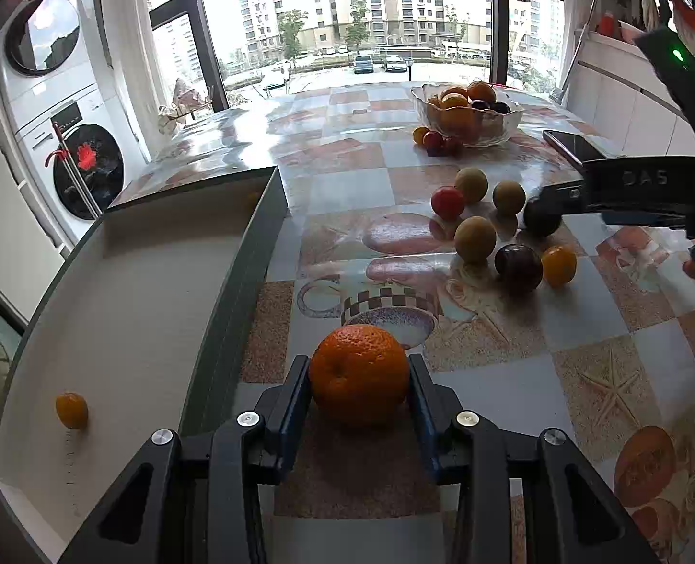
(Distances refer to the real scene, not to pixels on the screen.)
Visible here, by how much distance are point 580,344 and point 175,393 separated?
210 mm

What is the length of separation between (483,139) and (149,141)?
1.830 m

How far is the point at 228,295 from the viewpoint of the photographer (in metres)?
0.124

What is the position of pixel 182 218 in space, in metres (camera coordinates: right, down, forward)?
(-0.145, -0.056, 0.227)

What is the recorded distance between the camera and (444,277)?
0.156 meters

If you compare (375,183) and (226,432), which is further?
(375,183)

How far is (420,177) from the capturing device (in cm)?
22.9

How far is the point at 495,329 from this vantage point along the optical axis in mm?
131

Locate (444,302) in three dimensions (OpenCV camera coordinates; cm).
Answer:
(4.9, 1.1, 14.5)

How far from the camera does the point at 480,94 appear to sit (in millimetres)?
260

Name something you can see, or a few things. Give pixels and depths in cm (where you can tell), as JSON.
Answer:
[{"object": "dark plum", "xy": [518, 266], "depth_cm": 13.4}, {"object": "white tray", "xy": [130, 295], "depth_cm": 17.8}, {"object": "glass bowl", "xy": [468, 113]}, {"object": "patterned desk", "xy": [595, 343], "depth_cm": 11.3}]

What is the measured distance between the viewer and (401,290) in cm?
15.4

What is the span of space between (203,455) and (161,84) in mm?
1849

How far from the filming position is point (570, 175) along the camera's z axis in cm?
22.1

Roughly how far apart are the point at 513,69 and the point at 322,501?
2.317 metres

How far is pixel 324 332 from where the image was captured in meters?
0.143

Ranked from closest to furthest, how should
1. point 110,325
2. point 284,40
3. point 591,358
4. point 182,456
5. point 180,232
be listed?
point 182,456 → point 591,358 → point 110,325 → point 180,232 → point 284,40

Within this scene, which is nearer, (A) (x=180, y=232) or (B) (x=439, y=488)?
(B) (x=439, y=488)
